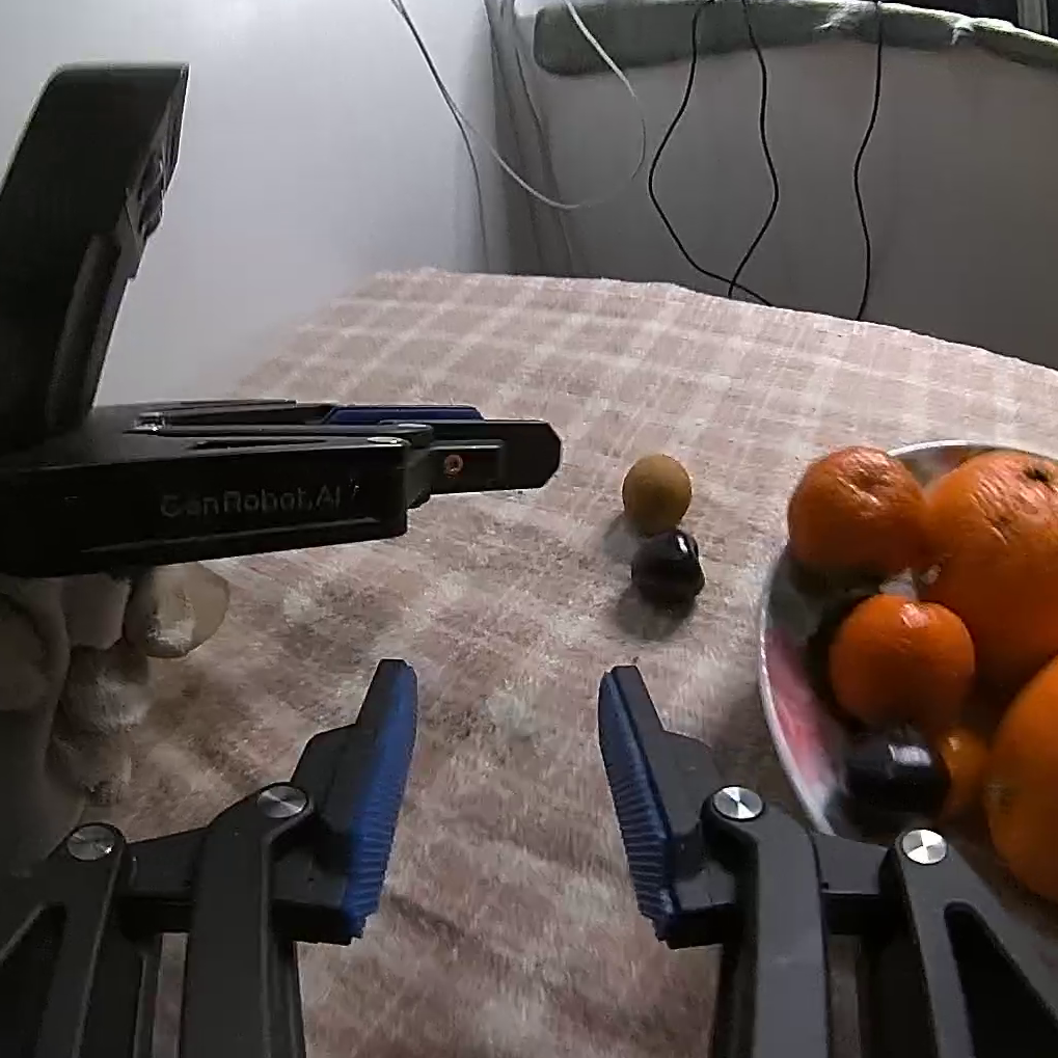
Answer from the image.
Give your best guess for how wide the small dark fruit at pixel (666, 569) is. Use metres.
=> About 0.023 m, judging by the image.
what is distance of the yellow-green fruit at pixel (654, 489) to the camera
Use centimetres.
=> About 22.2 cm.
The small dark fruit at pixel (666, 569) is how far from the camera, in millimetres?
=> 199 mm, roughly.
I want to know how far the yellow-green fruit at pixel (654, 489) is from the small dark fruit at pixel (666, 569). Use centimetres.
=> 3.5 cm
